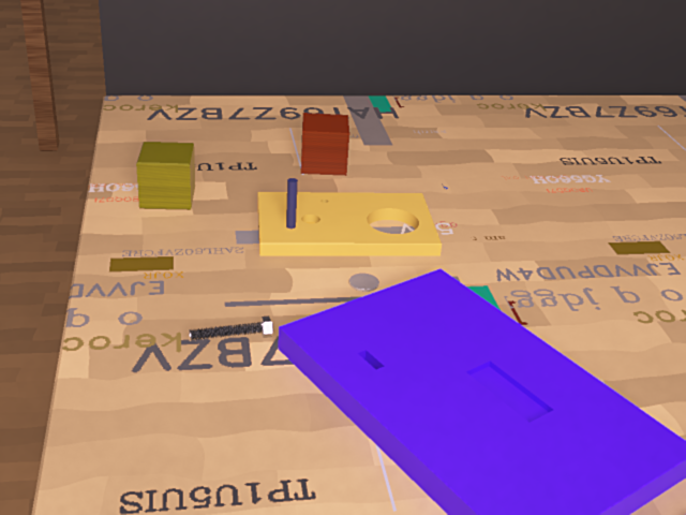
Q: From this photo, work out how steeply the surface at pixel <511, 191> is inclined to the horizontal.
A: approximately 0 degrees
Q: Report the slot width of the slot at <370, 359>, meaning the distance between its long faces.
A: approximately 0.007 m
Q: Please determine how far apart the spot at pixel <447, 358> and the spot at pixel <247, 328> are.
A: approximately 0.132 m
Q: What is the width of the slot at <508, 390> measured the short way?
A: approximately 0.020 m
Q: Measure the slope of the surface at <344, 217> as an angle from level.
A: approximately 0 degrees
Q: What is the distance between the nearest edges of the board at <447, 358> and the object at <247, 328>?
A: approximately 0.010 m
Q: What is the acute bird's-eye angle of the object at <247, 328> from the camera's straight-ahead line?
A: approximately 73 degrees
